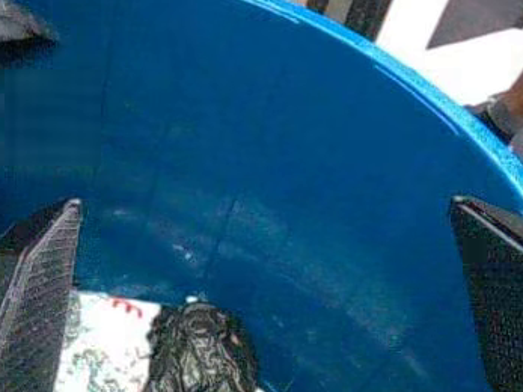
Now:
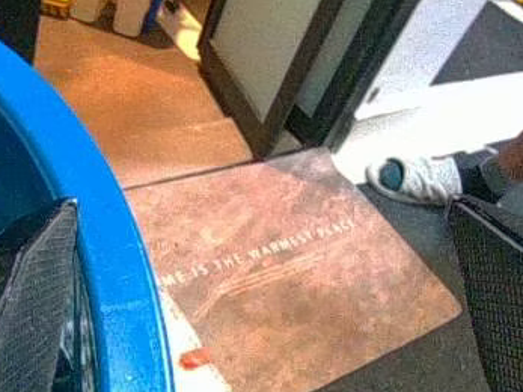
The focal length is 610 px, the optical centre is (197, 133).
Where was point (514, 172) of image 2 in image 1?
[521, 110]
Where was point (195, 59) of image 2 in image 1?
hidden
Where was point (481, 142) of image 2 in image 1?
[484, 95]
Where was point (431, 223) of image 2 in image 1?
hidden
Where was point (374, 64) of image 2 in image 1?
[374, 25]
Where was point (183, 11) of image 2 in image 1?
hidden
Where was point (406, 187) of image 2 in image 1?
hidden
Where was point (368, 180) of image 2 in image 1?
hidden
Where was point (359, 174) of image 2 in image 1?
hidden
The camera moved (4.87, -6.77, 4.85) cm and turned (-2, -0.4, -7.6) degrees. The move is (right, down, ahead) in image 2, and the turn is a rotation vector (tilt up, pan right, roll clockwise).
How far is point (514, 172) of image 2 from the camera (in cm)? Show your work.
Match in image 1: (521, 110)
Lens distortion: small
Without the rotation = (521, 110) rotated by (2, 0.4, 7.6) degrees = (528, 132)
Parallax in y = 132 - 172 = -40 px
Pixels from centre = 132 - 133 = -1 px
Depth = (focal length * move down - pixels from centre * move ahead) / parallax = (610 * (-6.77) - (-1) * 4.85) / (-40) = (-4129.7 - (-4.85)) / (-40) = -4124.85 / (-40) = 103.1 cm
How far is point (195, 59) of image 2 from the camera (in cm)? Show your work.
Match in image 1: hidden, so can't triangulate
Depth ≈ 129.8 cm
